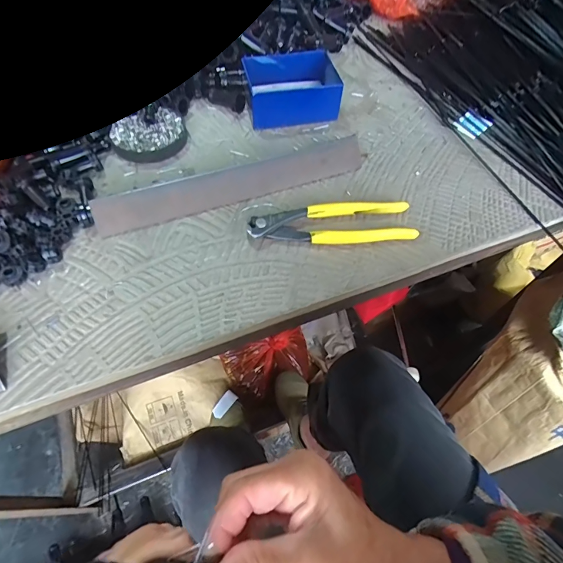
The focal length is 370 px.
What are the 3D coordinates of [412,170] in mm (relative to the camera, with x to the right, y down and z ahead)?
(152, -128, 429)

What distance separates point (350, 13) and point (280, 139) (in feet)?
1.11

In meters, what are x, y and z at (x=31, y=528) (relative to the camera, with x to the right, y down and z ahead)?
(-0.625, 0.618, 0.925)

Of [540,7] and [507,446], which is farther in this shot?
[507,446]

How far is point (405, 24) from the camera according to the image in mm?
599

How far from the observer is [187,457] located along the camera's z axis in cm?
43.1

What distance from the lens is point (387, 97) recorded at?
0.51 meters

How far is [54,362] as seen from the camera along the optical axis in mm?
295

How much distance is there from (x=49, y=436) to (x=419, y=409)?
1021mm

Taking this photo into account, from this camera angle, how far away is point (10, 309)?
0.32 meters

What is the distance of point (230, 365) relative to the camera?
3.176 ft

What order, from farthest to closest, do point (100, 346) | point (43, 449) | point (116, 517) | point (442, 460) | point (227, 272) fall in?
point (43, 449), point (116, 517), point (442, 460), point (227, 272), point (100, 346)

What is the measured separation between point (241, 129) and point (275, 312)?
10.18 inches

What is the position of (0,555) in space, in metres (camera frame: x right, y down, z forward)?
(-0.677, 0.661, 0.891)

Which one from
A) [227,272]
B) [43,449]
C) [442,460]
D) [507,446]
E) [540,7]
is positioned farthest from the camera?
[43,449]

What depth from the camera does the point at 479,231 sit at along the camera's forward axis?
0.38m

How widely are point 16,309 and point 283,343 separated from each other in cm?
72.7

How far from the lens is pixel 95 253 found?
352 millimetres

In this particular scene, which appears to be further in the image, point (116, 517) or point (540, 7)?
point (116, 517)

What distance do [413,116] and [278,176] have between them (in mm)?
223

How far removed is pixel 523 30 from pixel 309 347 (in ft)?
2.82

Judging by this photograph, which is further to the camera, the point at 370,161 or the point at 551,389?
the point at 551,389

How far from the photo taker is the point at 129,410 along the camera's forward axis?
93.7 cm
